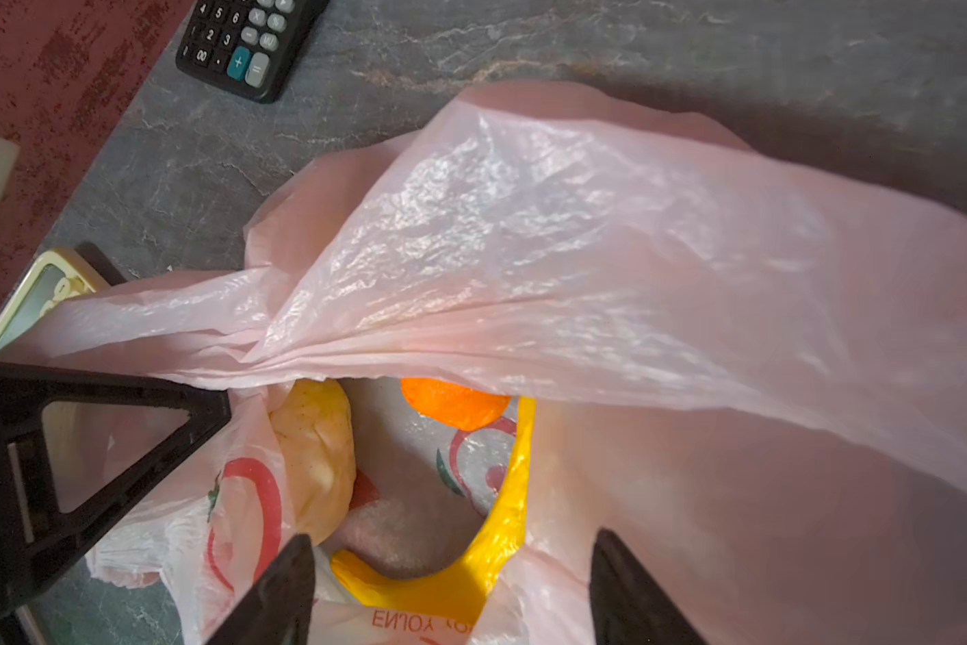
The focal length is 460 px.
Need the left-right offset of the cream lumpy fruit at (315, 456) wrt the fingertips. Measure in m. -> 0.055m left
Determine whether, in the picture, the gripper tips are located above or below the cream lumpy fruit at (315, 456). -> below
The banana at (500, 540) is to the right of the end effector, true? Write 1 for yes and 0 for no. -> 1
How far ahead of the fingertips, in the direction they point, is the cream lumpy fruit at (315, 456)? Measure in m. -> 0.094m
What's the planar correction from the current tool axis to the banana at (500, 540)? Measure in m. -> 0.025m right, then 0.079m down
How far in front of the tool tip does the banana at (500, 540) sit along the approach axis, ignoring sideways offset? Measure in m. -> 0.065m
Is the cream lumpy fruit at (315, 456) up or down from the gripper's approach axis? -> down
